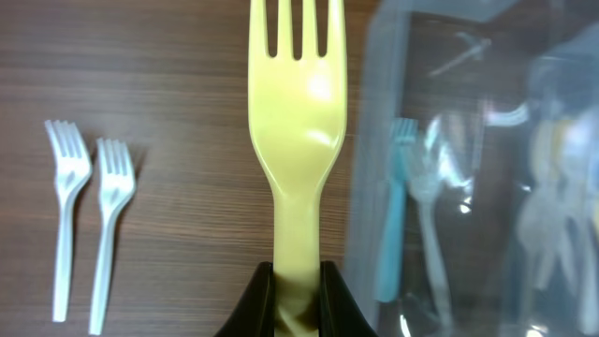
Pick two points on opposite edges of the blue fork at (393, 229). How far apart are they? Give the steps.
Actual size ~ 16.6 cm
Edge pixels: (385, 301), (406, 119)
Size in the image = sqrt((406 - 385)**2 + (301 - 119)**2) = 183 px
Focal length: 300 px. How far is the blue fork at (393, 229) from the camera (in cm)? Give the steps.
Depth = focal length * actual size / size in the image = 300 * 16.6 / 183 = 27.2 cm
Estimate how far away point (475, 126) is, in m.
0.277
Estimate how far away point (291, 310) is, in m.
0.087
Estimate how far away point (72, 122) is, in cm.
25.3
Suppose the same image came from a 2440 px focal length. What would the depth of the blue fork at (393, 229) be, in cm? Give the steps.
Depth = focal length * actual size / size in the image = 2440 * 16.6 / 183 = 221.3 cm
